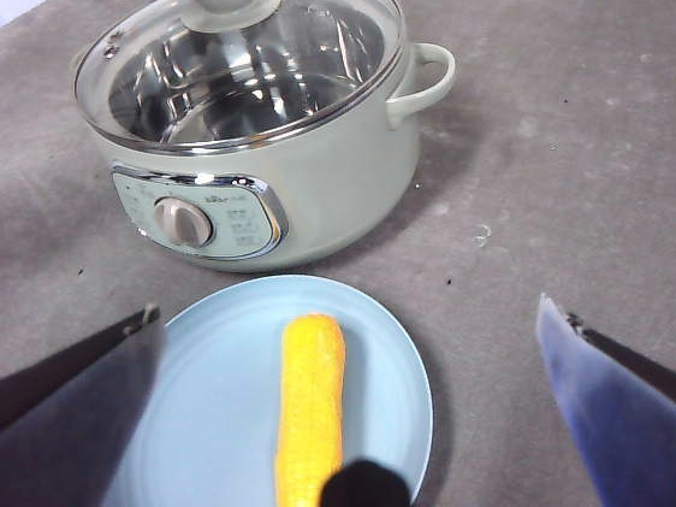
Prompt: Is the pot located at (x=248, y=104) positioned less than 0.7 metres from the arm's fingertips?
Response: Yes

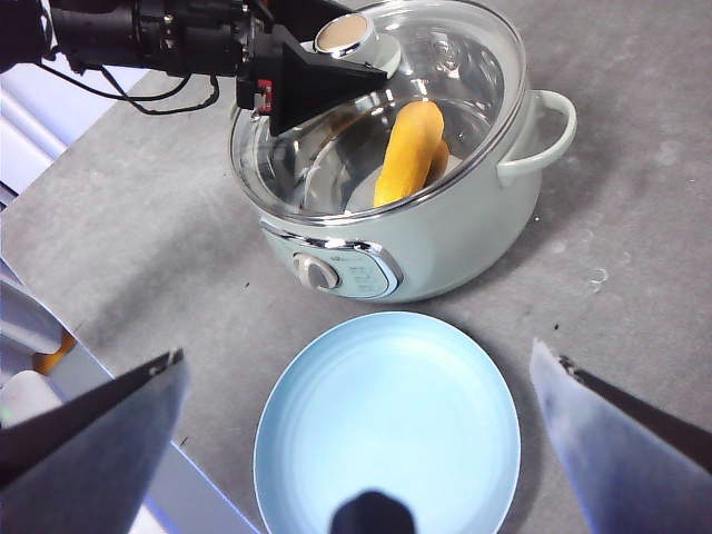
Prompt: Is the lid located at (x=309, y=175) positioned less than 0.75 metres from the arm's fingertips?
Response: Yes

